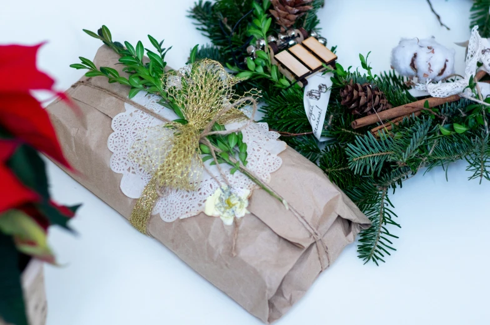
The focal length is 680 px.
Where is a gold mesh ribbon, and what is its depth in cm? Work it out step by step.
Pixel: (184, 139)
Opposite edges: (132, 224), (222, 67)
Size in pixels = sqrt((222 - 132)^2 + (224 - 67)^2) = 181 px
Actual size ≈ 12.5 cm
Distance = focal length * actual size / size in pixels = 680 * 12.5 / 181 = 47.0 cm
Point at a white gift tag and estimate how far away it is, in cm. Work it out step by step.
Pixel: (317, 101)
Opposite edges: (316, 138), (319, 73)
Size in pixels = sqrt((319 - 316)^2 + (138 - 73)^2) = 65 px
Actual size ≈ 4.9 cm
Distance = focal length * actual size / size in pixels = 680 * 4.9 / 65 = 51.3 cm
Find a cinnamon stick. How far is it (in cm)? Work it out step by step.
Pixel: (402, 111)
Opposite edges: (350, 125), (458, 95)
Size in pixels = sqrt((458 - 350)^2 + (125 - 95)^2) = 112 px
Actual size ≈ 8.2 cm
Distance = focal length * actual size / size in pixels = 680 * 8.2 / 112 = 49.8 cm
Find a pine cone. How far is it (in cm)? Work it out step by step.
Pixel: (364, 98)
Opposite edges: (340, 93), (392, 106)
Size in pixels = sqrt((392 - 340)^2 + (106 - 93)^2) = 54 px
Actual size ≈ 3.9 cm
Distance = focal length * actual size / size in pixels = 680 * 3.9 / 54 = 49.1 cm
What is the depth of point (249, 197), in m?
0.45
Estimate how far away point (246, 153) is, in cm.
46.1
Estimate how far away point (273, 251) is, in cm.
44.5
